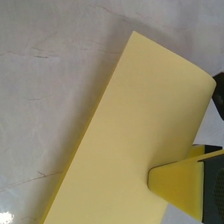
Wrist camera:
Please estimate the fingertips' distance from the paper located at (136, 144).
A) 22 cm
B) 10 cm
B

